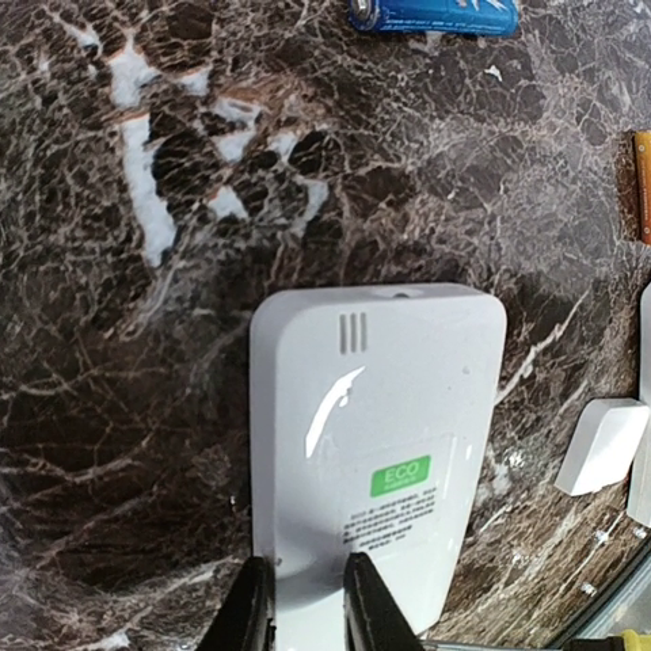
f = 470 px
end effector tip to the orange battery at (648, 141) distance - 0.172 m
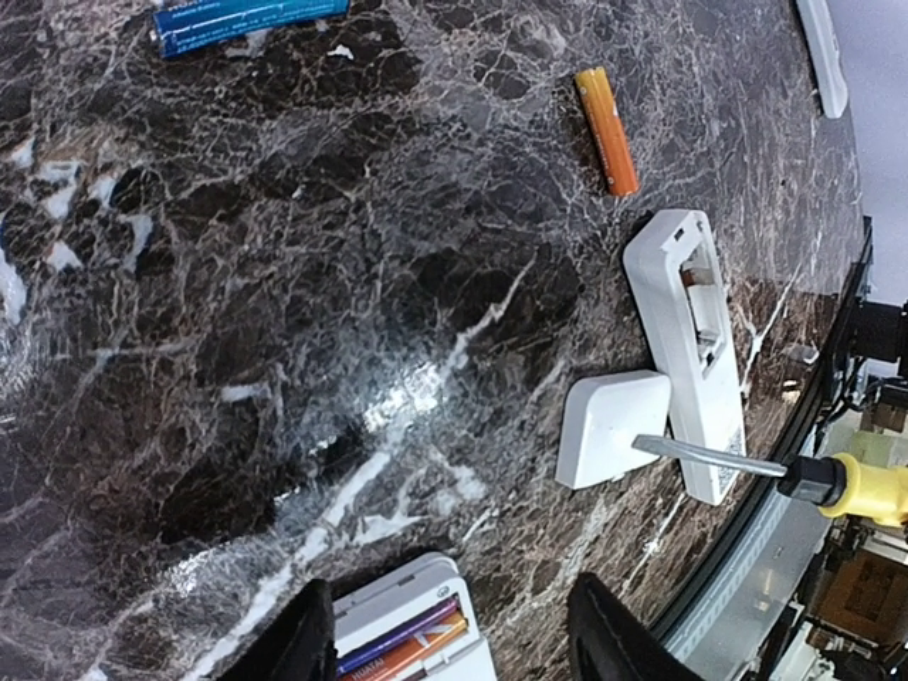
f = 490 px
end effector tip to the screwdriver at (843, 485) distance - 0.110 m
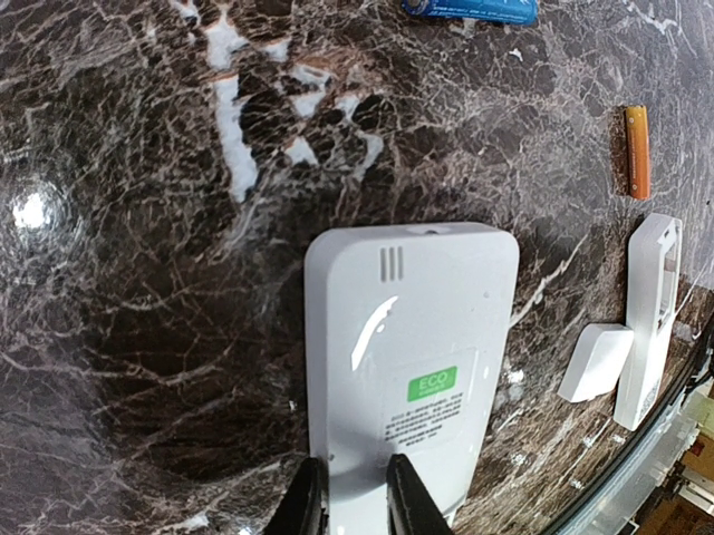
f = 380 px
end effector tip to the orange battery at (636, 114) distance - 0.175 m
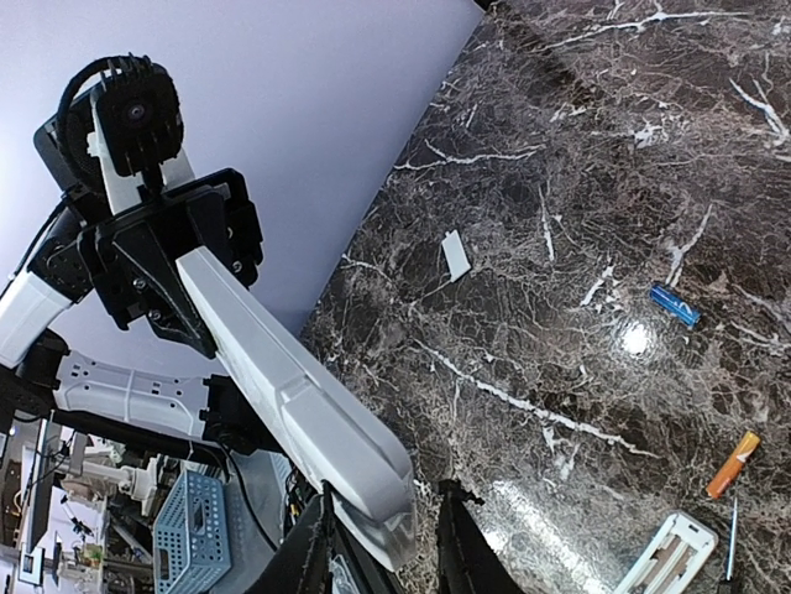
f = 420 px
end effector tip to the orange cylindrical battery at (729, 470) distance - 0.215 m
